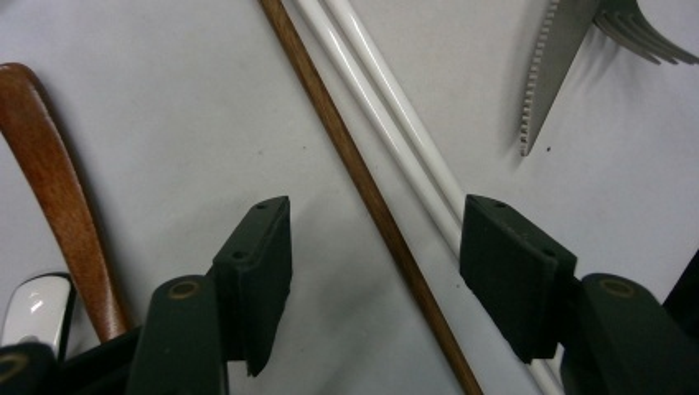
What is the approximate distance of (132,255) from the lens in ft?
0.370

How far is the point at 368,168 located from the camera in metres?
0.125

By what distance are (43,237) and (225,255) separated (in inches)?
3.29

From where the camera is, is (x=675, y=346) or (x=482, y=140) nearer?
(x=675, y=346)

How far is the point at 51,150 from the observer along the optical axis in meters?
0.108

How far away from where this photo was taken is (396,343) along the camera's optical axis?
119 mm

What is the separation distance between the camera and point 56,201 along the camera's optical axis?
0.349 ft

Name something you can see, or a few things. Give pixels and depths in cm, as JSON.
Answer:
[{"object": "brown chopstick", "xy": [363, 186], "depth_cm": 12.3}]

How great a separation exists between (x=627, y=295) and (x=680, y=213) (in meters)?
0.109

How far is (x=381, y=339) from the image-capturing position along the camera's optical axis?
4.65 inches

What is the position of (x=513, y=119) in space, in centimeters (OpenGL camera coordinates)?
(6.1, 2.9, -13.3)

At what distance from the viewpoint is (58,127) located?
111 millimetres

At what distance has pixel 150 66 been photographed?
0.395 feet

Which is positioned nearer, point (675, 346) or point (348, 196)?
point (675, 346)

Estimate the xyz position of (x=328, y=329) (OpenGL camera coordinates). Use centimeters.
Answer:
(-0.7, -4.3, -11.7)

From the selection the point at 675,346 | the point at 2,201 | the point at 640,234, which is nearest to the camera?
the point at 675,346

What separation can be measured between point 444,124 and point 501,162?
25mm

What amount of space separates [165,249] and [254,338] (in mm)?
63
